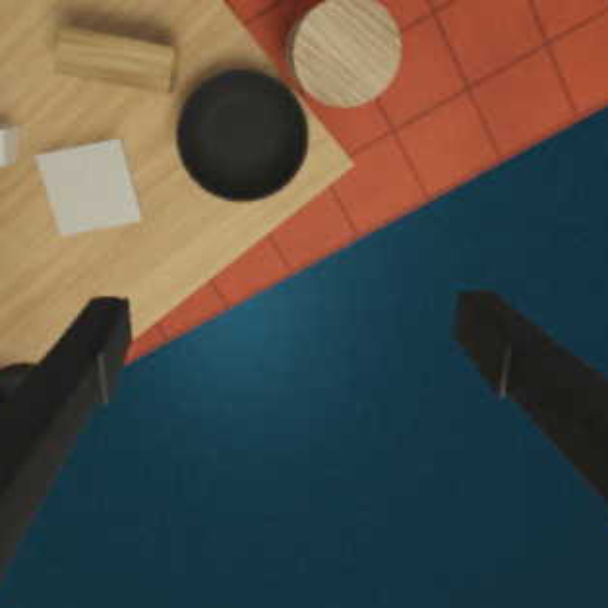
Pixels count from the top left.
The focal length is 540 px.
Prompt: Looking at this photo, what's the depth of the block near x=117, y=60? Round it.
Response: The camera is 0.3 metres from the block near x=117, y=60.

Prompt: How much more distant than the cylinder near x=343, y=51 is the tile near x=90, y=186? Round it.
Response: About 0.1 metres.

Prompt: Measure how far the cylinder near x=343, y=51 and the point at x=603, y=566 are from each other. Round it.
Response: Approximately 1.9 metres.

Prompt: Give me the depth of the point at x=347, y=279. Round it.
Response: Somewhere near 1.3 metres.

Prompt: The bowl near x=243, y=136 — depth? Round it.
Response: That's 0.4 metres.

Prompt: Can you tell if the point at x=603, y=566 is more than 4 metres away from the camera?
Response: nope

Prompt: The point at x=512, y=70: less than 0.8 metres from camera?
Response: yep

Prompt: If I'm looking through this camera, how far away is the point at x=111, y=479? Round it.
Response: Depth: 1.5 metres.

